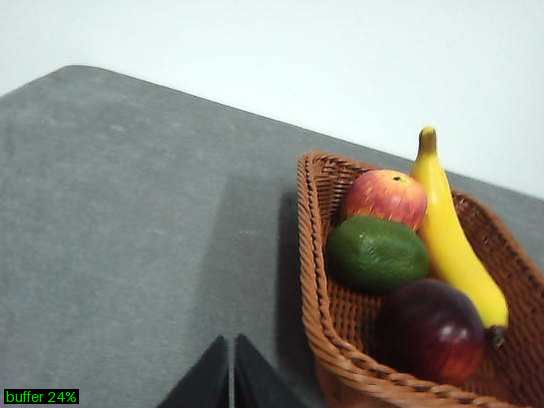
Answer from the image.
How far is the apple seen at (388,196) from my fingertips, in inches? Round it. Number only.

11

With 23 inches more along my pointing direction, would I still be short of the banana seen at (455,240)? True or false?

false

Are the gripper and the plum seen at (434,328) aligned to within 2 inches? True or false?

false

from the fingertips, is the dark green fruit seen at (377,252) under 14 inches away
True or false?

true

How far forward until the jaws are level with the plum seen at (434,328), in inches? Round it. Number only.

5

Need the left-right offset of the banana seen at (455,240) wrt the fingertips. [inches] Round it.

right 7

